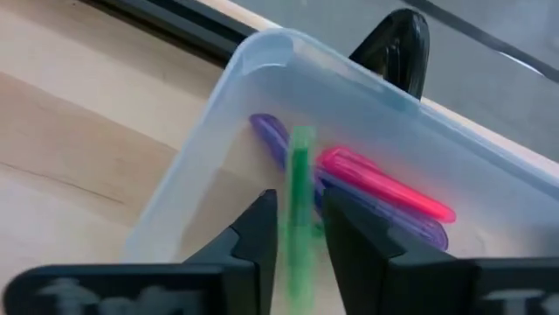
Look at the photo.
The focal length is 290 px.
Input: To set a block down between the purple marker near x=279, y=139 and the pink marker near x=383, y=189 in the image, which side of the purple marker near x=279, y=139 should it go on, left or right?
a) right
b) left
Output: a
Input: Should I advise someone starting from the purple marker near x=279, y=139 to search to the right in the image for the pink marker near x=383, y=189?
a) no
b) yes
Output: b
